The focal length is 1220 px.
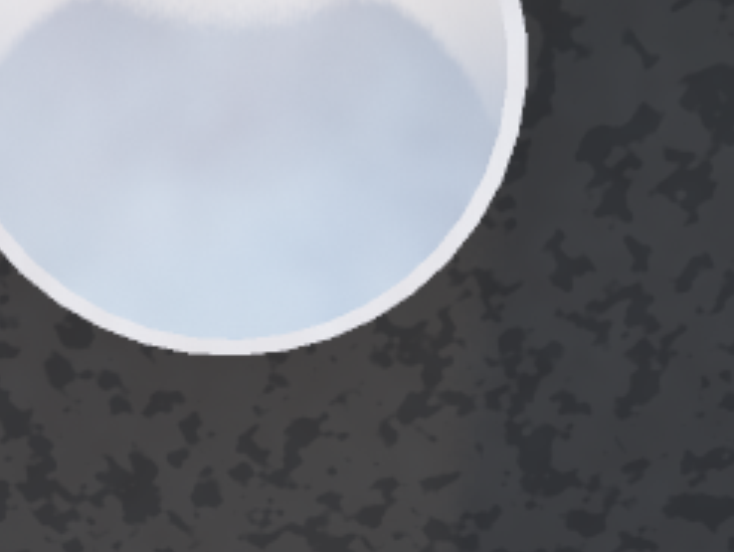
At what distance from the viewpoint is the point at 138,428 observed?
0.240 m

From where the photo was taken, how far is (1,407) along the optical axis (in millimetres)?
235

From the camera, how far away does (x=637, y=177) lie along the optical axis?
0.755 ft

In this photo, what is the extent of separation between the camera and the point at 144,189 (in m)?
0.214

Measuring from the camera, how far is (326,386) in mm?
241
